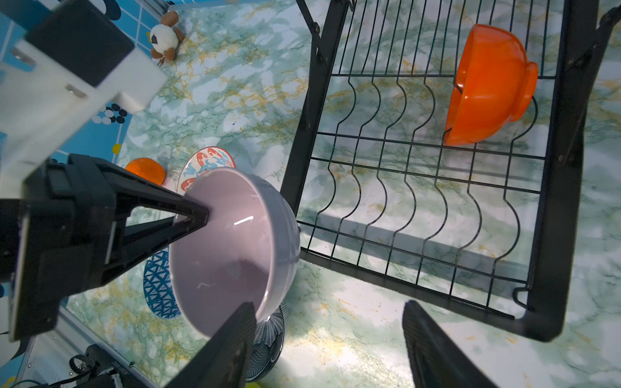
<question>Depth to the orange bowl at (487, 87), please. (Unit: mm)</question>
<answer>189</answer>
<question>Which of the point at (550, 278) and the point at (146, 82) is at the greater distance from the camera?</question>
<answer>point at (550, 278)</answer>
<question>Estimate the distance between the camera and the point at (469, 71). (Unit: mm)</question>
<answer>190</answer>
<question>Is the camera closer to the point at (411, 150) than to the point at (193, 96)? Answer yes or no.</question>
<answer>yes</answer>
